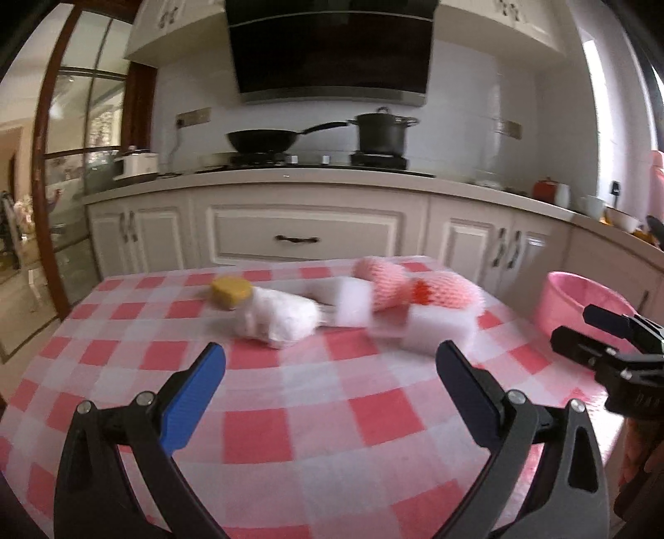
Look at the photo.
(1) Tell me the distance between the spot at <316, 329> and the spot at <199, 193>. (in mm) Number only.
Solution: 670
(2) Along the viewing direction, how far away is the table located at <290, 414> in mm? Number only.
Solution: 202
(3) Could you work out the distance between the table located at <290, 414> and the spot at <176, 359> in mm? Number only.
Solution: 155
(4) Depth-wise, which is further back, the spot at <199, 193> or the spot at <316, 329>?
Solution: spot at <199, 193>
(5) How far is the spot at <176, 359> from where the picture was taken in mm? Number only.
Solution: 249
